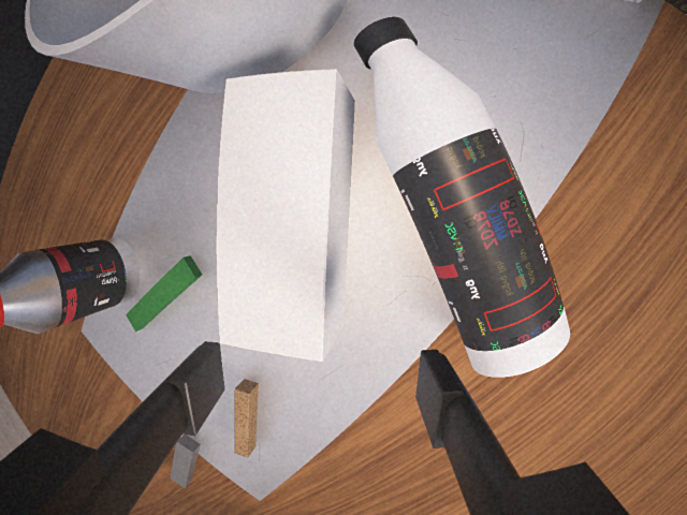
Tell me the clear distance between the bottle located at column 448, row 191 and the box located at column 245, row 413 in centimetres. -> 13.9 centimetres.
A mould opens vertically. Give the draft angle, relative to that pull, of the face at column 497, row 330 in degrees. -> 65°.
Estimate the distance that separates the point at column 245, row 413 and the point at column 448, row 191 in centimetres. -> 19.0 centimetres.
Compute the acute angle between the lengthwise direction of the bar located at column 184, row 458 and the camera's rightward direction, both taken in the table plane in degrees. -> 67°.
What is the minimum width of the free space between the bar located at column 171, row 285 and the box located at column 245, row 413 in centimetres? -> 7.6 centimetres.
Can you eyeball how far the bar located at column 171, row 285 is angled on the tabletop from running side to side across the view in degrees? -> 36°.
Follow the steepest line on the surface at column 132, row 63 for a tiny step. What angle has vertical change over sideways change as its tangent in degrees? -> 85°.
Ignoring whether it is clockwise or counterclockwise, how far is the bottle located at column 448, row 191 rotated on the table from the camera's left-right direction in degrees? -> 65°.
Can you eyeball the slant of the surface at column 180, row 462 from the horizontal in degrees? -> 0°.
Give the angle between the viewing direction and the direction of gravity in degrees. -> 14°.
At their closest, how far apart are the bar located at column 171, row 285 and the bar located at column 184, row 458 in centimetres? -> 9.9 centimetres.
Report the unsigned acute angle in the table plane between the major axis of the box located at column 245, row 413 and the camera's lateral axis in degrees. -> 81°.
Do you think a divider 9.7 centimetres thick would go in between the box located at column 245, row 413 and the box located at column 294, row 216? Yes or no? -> No.
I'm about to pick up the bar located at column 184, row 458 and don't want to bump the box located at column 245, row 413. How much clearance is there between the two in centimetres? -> 4.7 centimetres.
